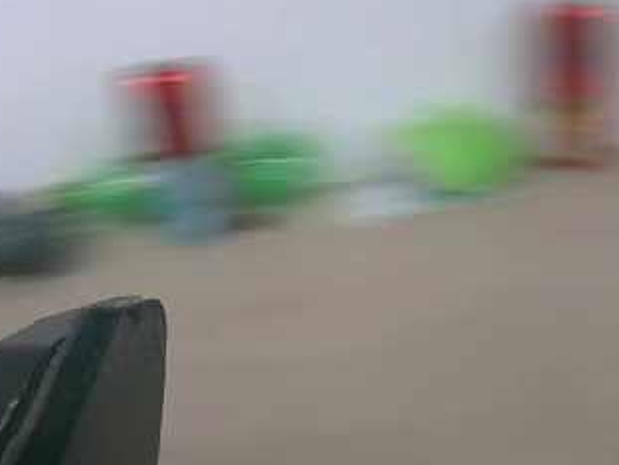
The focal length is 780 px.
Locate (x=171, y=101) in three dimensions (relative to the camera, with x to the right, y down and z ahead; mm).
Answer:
(-117, -111, 673)

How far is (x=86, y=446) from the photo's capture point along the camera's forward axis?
7.1cm

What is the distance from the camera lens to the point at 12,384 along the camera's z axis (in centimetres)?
7.0

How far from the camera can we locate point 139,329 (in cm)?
9.1

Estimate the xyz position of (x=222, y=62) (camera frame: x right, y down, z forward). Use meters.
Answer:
(-0.083, -0.162, 0.755)

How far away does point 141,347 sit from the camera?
92mm

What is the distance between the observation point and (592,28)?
67.5 centimetres

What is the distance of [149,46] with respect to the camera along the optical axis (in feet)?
2.471

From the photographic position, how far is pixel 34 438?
6.4 cm

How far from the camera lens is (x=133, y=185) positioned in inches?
29.69

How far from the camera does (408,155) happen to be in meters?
0.728
